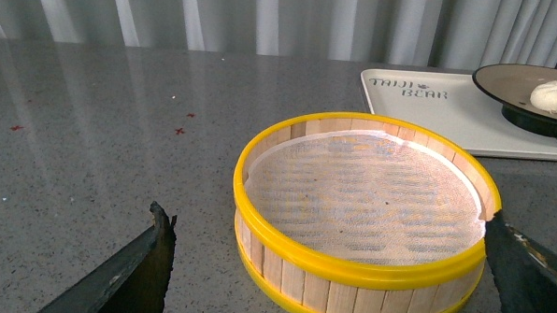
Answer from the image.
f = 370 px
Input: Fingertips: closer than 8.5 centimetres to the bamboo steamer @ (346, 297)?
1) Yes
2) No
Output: 2) No
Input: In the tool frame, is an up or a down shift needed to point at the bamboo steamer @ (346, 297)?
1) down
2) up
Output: 1) down
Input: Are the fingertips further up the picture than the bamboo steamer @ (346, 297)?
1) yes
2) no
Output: 1) yes
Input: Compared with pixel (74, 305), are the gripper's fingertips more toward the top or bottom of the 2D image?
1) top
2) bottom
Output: 1) top
